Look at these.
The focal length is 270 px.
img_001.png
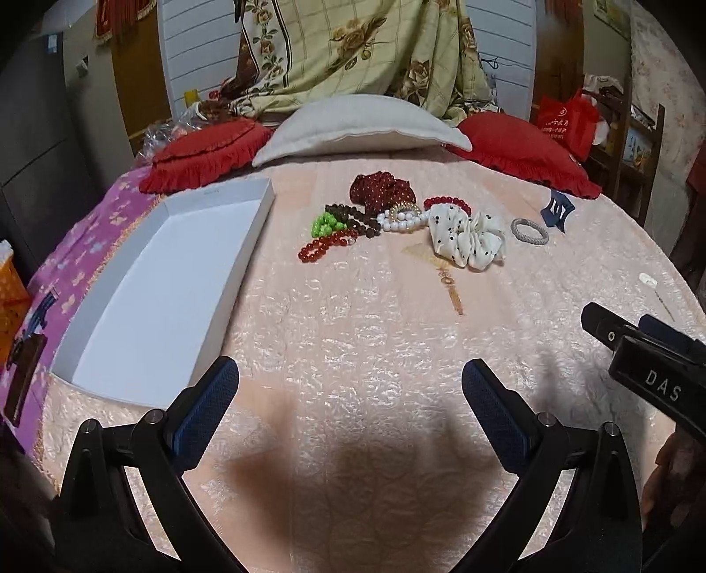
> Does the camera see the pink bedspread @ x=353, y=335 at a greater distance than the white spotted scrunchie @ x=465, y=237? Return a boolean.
False
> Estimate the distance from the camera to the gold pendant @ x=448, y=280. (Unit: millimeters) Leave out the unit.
267
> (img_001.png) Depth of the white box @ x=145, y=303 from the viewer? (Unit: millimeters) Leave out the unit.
251
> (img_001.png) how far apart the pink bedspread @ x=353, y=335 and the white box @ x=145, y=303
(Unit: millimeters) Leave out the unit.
243
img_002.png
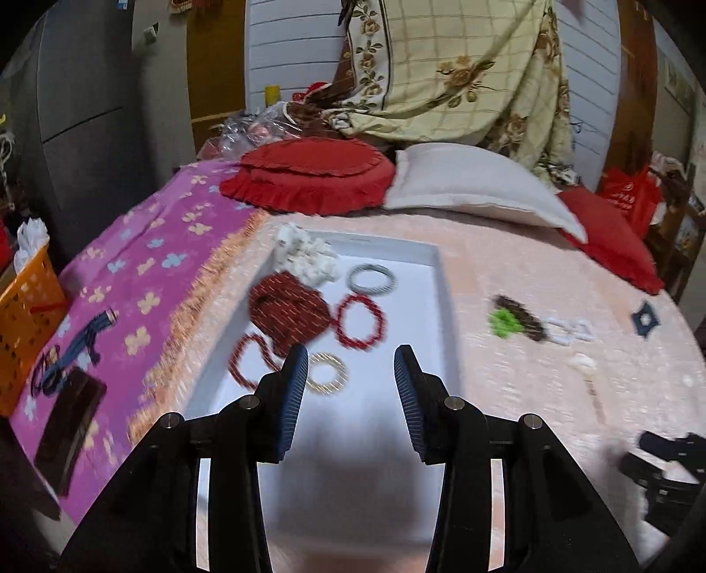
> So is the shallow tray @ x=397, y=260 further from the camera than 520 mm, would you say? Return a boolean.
False
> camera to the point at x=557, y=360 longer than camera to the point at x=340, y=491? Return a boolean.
True
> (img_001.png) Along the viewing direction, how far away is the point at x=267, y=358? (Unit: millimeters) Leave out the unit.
210
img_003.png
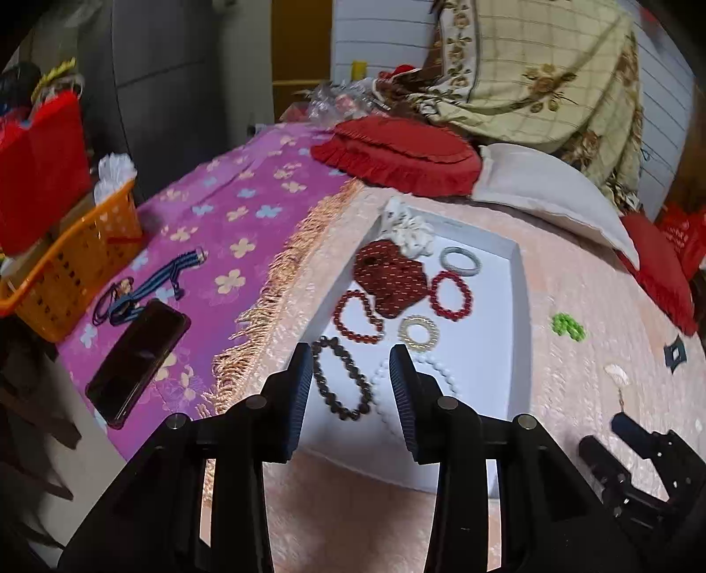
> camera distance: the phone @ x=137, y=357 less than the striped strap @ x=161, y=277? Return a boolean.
True
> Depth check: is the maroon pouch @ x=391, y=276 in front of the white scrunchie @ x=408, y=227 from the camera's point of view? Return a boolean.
True
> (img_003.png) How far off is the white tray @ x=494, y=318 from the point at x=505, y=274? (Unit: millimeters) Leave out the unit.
89
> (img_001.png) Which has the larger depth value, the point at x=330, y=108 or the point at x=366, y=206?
point at x=330, y=108
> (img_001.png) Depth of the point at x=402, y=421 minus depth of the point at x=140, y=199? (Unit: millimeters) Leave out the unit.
-328
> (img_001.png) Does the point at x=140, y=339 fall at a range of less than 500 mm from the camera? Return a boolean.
True
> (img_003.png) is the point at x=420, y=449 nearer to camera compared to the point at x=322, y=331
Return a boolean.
True
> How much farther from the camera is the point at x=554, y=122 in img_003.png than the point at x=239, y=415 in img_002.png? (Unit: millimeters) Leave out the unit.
512
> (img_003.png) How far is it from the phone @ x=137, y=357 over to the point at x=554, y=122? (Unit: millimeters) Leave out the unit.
1181
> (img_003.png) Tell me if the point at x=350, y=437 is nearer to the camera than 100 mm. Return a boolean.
False
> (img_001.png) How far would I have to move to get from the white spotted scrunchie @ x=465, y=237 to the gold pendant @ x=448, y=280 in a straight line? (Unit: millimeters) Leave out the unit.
59
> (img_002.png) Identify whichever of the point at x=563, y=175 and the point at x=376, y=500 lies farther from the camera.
point at x=563, y=175
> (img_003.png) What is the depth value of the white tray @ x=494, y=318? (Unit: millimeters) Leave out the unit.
284
